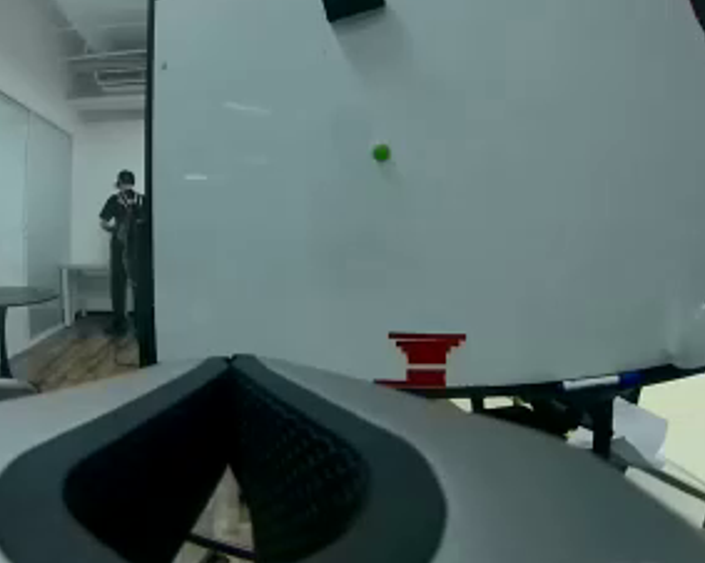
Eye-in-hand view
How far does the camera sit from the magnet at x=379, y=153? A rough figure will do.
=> around 67 cm
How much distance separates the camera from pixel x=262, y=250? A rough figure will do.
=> around 72 cm
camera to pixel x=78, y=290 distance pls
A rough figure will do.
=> around 383 cm
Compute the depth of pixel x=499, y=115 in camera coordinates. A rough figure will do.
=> around 63 cm
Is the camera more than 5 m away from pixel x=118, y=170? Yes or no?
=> no
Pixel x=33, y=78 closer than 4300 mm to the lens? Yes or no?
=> yes
